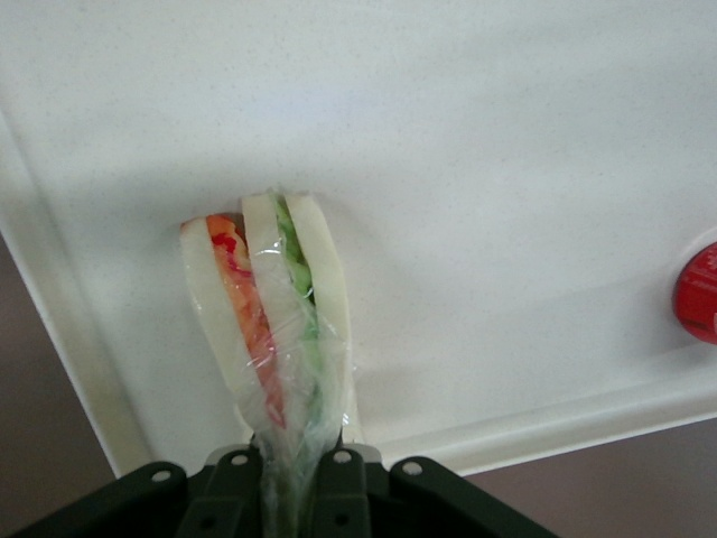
the camera and the tray at (471, 135) more than 0.35 m apart? Write 1 for yes and 0 for no.
=> 0
If I'm looking through this camera, how far away is the sandwich at (270, 326), in m?
=> 0.134 m
Please compute the straight-line distance between the tray at (471, 135) and the point at (508, 46). (in m)
=> 0.034 m
What's the distance from my viewpoint to the point at (539, 144), in m?
=> 0.175 m
